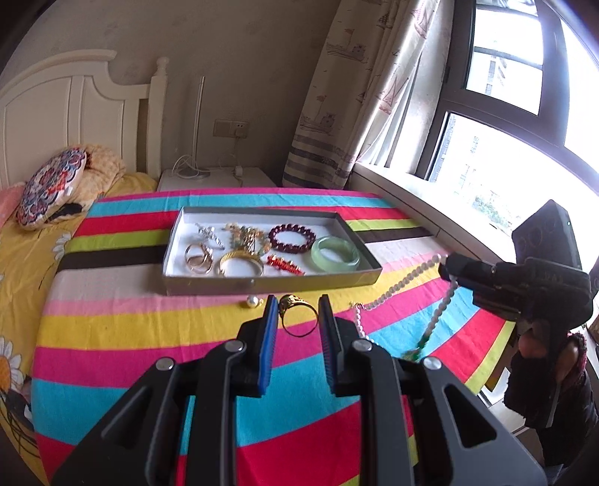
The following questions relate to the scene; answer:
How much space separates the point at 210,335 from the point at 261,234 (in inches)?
7.76

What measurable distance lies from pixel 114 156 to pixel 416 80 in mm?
1345

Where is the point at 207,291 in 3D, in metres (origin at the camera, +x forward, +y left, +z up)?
(0.249, 0.105, -0.051)

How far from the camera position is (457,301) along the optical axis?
1.127ft

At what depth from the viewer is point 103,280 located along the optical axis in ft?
0.73

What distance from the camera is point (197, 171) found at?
0.95 metres

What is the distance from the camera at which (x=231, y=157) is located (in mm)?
1096

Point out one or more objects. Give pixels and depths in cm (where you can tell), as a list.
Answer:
- necklace [404,281]
- grey jewelry tray [262,285]: 26.7 cm
- gold ring [298,314]
- window sill [431,206]
- green bangle [335,253]
- patterned pillow [51,191]

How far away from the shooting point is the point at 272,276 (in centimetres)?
26.3

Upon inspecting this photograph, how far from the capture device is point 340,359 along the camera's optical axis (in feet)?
0.25

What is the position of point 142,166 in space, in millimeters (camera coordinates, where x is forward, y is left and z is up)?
(870, 744, 382)

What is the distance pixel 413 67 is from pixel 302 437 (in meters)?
1.02

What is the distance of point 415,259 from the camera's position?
432 millimetres

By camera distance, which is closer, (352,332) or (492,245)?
(352,332)

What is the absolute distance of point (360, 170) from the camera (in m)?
0.81

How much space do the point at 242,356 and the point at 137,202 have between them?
1.531ft

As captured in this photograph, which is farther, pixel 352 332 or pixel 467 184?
pixel 467 184

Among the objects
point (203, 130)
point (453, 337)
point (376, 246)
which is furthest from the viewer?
point (203, 130)
